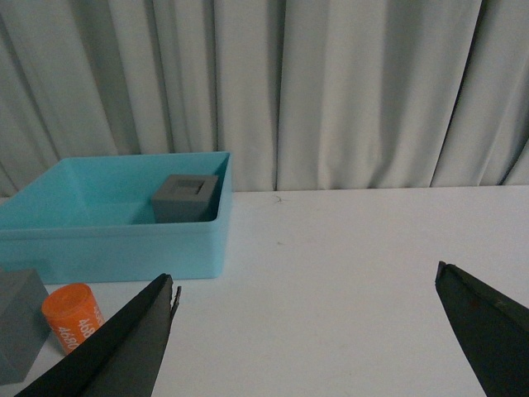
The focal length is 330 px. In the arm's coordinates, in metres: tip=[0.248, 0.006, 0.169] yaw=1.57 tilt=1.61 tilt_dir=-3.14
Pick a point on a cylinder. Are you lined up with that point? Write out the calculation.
Cylinder: at (73, 316)
Where the gripper would land if it went straight down: below the image
Offset right in the image ≈ -0.208 m
Offset up in the image ≈ 0.159 m
Image right, in the arm's axes = (cos(yaw), sin(yaw)) = (cos(1.57), sin(1.57)) = (0.001, 1.000)
Image up, in the arm's axes = (-sin(yaw), cos(yaw)) = (-1.000, 0.001)
Move = offset right × image right + offset up × image up = -0.208 × (0.001, 1.000) + 0.159 × (-1.000, 0.001) = (-0.159, -0.208) m
Goal = tip + move = (0.248, 0.006) + (-0.159, -0.208) = (0.089, -0.202) m
Length of the move = √((-0.159)² + (-0.208)²) = 0.262 m
Lined up (within 0.02 m)? 0.262 ≥ 0.02, so no
